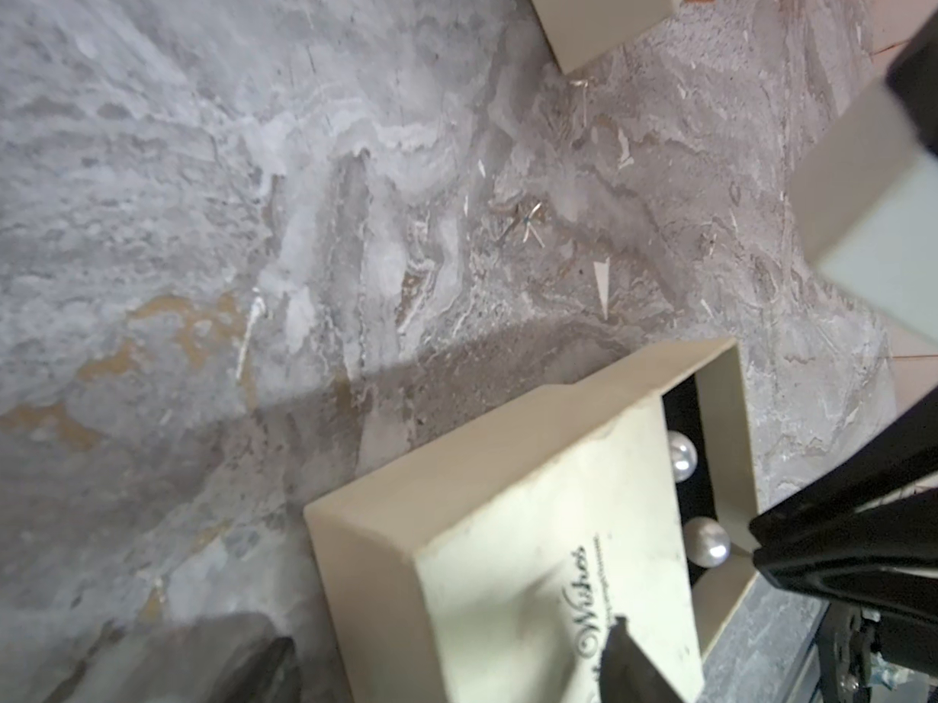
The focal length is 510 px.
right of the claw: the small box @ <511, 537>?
yes

